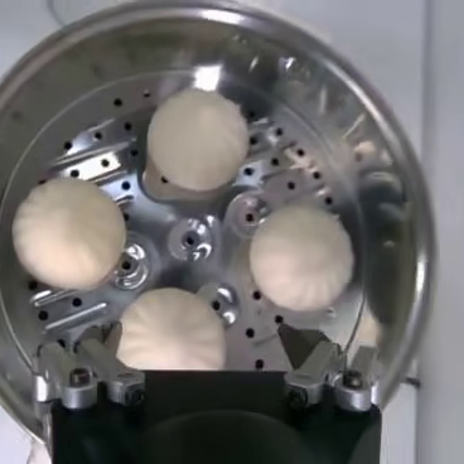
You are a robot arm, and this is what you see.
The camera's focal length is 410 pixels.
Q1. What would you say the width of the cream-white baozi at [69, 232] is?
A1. 73 millimeters, roughly.

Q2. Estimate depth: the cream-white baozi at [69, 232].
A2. The cream-white baozi at [69, 232] sits about 263 millimeters away.

